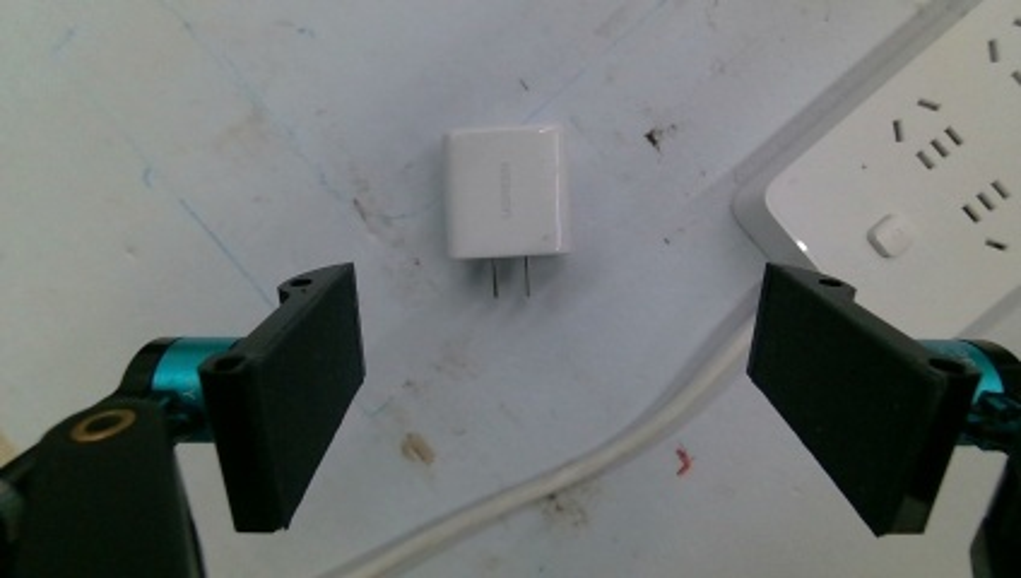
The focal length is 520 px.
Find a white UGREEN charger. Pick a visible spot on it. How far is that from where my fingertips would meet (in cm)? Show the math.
Where the fingertips would meet: at (555, 323), depth ≈ 11.4 cm
White UGREEN charger: at (509, 208), depth ≈ 19.2 cm
Ahead = object depth - fingertip depth = 19.2 - 11.4 = 7.8 cm
Right of the fingertips ≈ -1.0 cm
Down from the fingertips ≈ -3.7 cm
Distance = √(ahead² + right² + down²) = √(7.8² + (-1.0)² + (-3.7)²) = 8.7 cm
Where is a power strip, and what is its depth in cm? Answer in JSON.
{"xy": [887, 210], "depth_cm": 18.6}
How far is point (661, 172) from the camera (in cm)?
21.8
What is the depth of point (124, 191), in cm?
22.5
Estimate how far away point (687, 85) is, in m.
0.216
